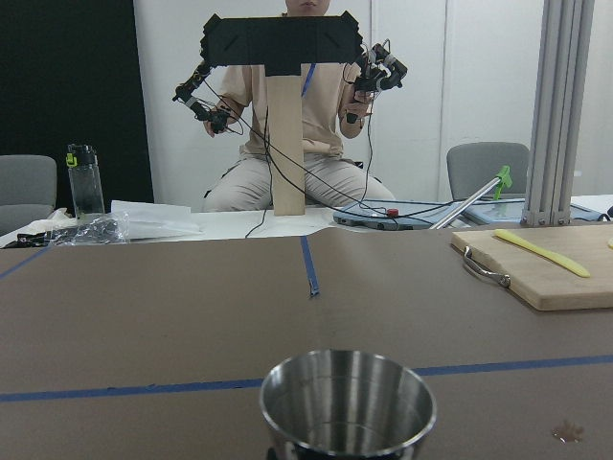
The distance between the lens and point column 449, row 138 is 265.3 centimeters.
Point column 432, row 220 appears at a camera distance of 108.7 centimeters.
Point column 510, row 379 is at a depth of 32.8 centimeters.
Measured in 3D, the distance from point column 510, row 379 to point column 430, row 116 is 248.2 centimeters.
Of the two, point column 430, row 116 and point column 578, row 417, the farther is point column 430, row 116.
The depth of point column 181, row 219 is 118.0 centimeters.
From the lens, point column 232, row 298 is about 48.5 centimeters away.
